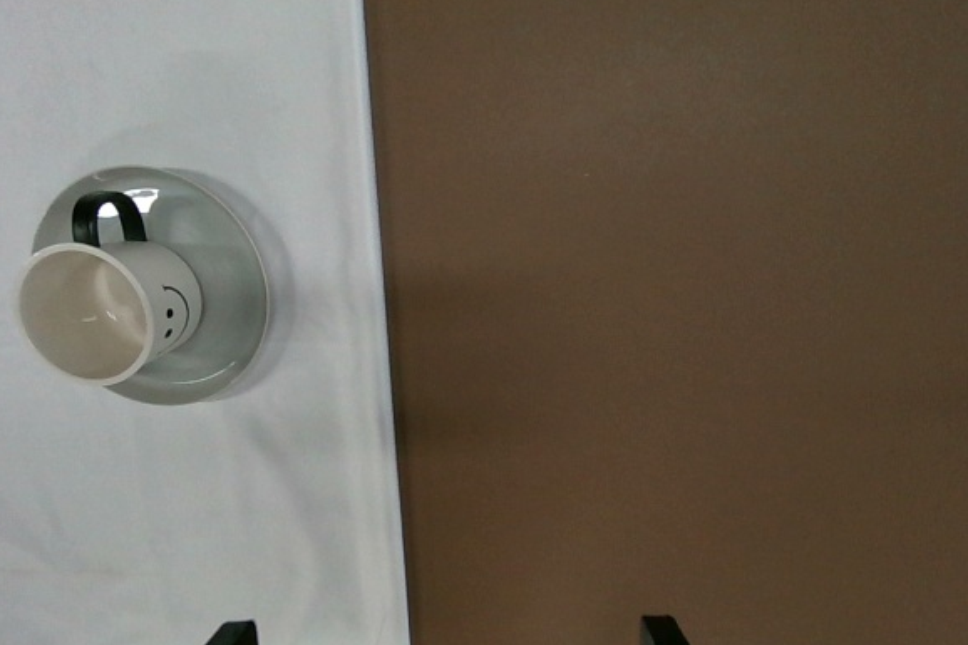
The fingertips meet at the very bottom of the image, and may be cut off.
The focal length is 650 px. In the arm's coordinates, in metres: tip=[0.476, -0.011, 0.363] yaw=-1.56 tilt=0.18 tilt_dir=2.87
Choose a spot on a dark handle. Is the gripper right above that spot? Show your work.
Dark handle: pixel (84, 213)
Spot straight below the gripper: (498, 334)
Offset right in the image ≈ -0.272 m
Offset up in the image ≈ 0.099 m
Image right, in the arm's axes = (cos(yaw), sin(yaw)) = (cos(-1.56), sin(-1.56)) = (0.011, -1.000)
Image up, in the arm's axes = (-sin(yaw), cos(yaw)) = (1.000, 0.011)
Move = offset right · image right + offset up · image up = -0.272 · (0.011, -1.000) + 0.099 · (1.000, 0.011) = (0.096, 0.273) m
Goal = tip + move = (0.476, -0.011) + (0.096, 0.273) = (0.572, 0.262) m
Distance to move = √(0.096² + 0.273²) = 0.289 m
Lined up (within 0.02 m)? 0.289 ≥ 0.02, so no
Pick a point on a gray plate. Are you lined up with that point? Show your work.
Gray plate: pixel (185, 218)
Spot straight below the gripper: (498, 334)
Offset right in the image ≈ -0.237 m
Offset up in the image ≈ 0.093 m
Image right, in the arm's axes = (cos(yaw), sin(yaw)) = (cos(-1.56), sin(-1.56)) = (0.011, -1.000)
Image up, in the arm's axes = (-sin(yaw), cos(yaw)) = (1.000, 0.011)
Move = offset right · image right + offset up · image up = -0.237 · (0.011, -1.000) + 0.093 · (1.000, 0.011) = (0.090, 0.238) m
Goal = tip + move = (0.476, -0.011) + (0.090, 0.238) = (0.566, 0.227) m
Distance to move = √(0.090² + 0.238²) = 0.254 m
Lined up (within 0.02 m)? 0.254 ≥ 0.02, so no
